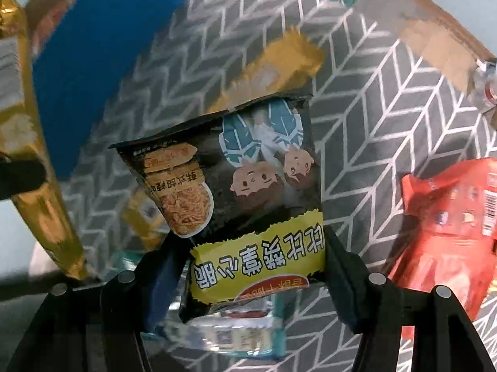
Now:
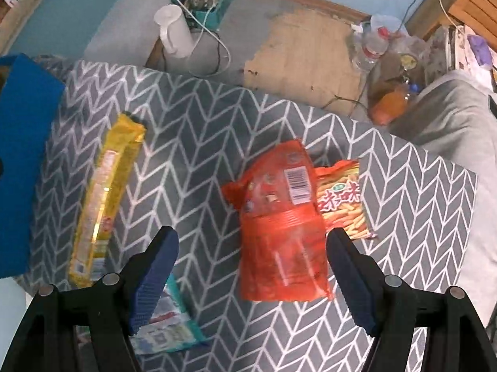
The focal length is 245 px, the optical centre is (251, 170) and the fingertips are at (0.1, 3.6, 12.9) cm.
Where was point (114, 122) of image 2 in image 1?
[275, 38]
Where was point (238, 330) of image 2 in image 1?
[324, 353]
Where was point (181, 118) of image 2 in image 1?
[371, 70]
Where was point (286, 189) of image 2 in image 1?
[482, 213]
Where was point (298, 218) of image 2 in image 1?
[477, 252]
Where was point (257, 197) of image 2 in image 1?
[455, 210]
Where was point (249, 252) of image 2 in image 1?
[410, 272]
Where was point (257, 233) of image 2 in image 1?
[433, 254]
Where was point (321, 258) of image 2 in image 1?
[476, 305]
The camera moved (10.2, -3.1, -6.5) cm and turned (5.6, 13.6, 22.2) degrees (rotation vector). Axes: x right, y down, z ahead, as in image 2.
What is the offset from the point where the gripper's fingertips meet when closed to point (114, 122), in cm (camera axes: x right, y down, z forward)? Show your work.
Same point in image 1: (275, 38)
Lens distortion: too large to triangulate
Estimated depth ≈ 26.3 cm
Right of the camera ≈ -16.7 cm
Down from the camera ≈ -5.9 cm
From the fingertips = (right, down, depth) - fingertips = (-16.7, -5.9, 26.3) - (0.1, 3.6, 12.9) = (-16.8, -9.5, 13.4) cm
Is that point where the fingertips would close? no
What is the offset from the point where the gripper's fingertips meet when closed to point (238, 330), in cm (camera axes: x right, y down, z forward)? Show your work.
Same point in image 1: (324, 353)
Lens distortion: too large to triangulate
Estimated depth ≈ 23.6 cm
Right of the camera ≈ -1.5 cm
Down from the camera ≈ 18.3 cm
From the fingertips = (right, down, depth) - fingertips = (-1.5, 18.3, 23.6) - (0.1, 3.6, 12.9) = (-1.6, 14.7, 10.7) cm
Is that point where the fingertips would close? no
